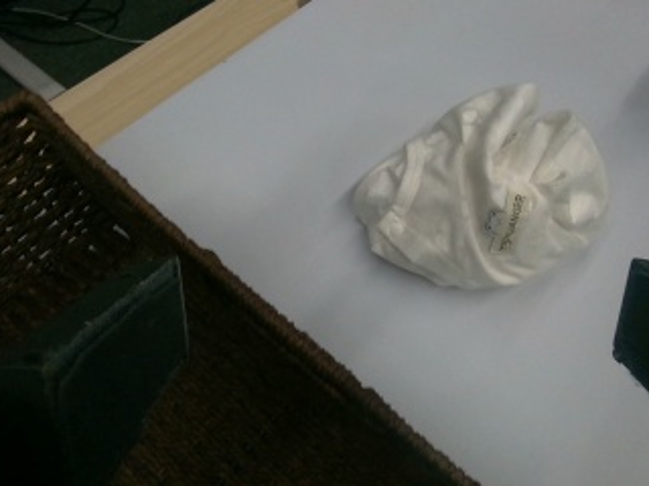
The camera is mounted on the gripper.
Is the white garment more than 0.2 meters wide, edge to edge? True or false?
False.
